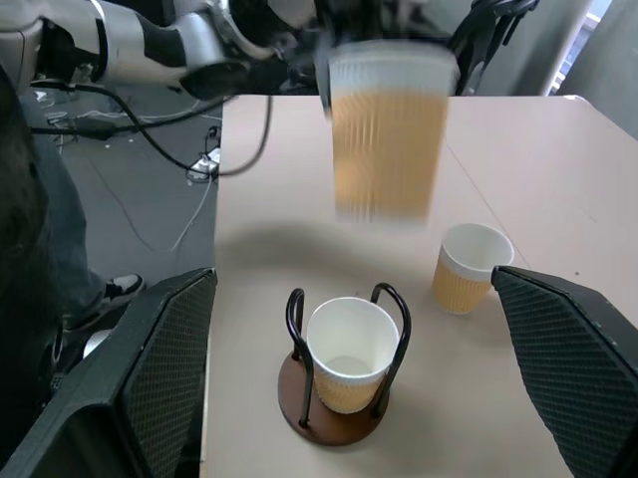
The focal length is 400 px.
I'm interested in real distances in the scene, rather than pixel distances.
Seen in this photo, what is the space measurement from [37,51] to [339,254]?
34.6cm

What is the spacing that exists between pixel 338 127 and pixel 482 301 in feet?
1.001

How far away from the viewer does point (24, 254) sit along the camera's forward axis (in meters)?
0.298

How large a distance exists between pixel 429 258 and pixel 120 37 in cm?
39.3

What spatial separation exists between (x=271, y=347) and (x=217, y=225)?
0.625 ft

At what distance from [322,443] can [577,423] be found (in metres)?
0.299

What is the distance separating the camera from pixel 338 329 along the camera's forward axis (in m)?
0.339

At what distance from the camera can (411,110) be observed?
0.227 meters

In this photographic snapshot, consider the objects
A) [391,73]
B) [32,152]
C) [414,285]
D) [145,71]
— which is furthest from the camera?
[414,285]

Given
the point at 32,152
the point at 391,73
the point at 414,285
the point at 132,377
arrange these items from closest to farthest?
1. the point at 132,377
2. the point at 391,73
3. the point at 32,152
4. the point at 414,285

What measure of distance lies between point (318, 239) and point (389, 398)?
8.37 inches

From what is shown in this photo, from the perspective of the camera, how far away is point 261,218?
528 millimetres

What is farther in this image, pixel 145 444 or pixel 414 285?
pixel 414 285

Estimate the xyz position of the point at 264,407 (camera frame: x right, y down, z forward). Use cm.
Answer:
(-4.6, 15.0, 35.6)

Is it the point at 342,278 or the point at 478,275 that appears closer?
the point at 478,275

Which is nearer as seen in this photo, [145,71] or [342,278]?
[145,71]

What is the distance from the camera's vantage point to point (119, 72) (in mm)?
337

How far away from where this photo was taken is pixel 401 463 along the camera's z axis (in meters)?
0.330

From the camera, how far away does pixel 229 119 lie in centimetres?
68.8

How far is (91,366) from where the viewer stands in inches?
2.46

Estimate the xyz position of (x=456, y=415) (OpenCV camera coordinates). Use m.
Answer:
(0.127, 0.158, 0.359)

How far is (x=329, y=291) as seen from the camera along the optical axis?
450 millimetres

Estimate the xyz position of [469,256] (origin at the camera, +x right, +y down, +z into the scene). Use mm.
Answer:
(165, 16, 427)
